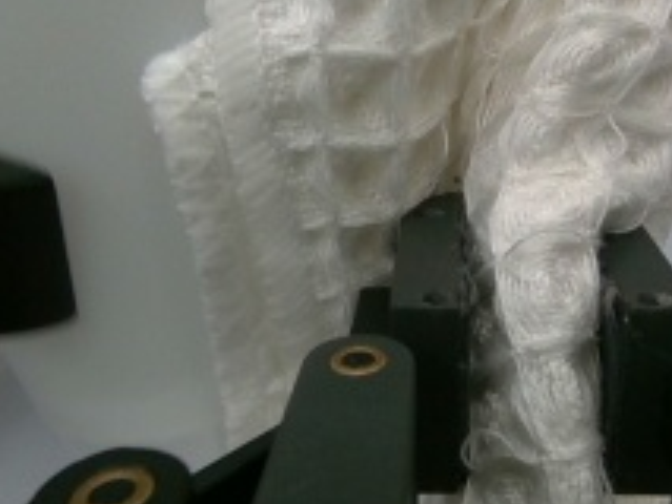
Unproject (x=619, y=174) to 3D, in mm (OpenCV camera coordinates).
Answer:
(36, -10, 83)

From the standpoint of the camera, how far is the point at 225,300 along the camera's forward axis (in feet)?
0.34

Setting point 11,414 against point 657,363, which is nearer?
point 657,363

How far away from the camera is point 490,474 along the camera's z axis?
0.259 ft

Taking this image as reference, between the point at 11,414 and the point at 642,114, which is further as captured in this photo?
the point at 11,414

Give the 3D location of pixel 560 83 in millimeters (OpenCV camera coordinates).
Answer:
(27, -21, 80)

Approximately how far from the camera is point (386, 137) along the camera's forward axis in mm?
90

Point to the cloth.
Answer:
[487, 77]

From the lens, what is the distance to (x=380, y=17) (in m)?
0.08

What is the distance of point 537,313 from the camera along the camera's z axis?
77 mm

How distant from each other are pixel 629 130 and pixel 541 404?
0.123ft

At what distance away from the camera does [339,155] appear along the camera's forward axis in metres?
0.09

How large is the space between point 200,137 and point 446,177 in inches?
1.37

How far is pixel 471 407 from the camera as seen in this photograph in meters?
0.08

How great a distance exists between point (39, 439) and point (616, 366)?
0.670 feet

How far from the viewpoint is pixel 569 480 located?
0.07 meters

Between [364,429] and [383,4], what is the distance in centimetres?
5.1
